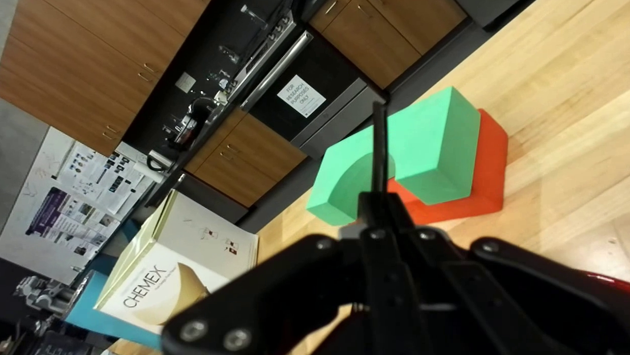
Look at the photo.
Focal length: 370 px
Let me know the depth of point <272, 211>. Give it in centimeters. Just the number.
343.8
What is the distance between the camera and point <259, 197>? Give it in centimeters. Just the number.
358.9
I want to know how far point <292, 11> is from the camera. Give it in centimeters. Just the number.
241.2
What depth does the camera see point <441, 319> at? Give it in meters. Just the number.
0.090
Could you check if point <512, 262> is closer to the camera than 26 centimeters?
Yep
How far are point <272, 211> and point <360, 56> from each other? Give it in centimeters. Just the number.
161.7
